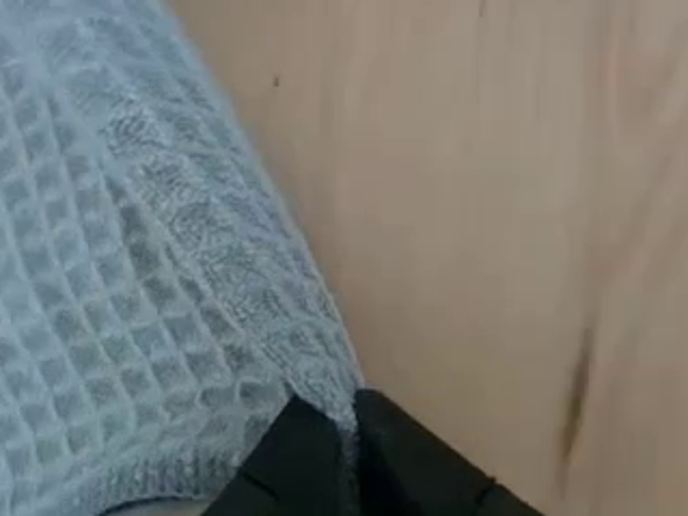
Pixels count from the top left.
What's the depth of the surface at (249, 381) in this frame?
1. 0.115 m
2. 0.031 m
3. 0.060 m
1.
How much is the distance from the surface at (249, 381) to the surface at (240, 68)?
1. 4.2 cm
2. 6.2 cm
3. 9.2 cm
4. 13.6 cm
2.
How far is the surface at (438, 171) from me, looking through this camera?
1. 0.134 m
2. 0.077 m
1.
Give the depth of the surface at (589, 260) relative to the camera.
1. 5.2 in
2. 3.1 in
1.
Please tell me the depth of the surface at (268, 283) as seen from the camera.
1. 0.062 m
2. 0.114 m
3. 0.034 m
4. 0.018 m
2.
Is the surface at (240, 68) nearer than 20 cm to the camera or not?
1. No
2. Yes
2.
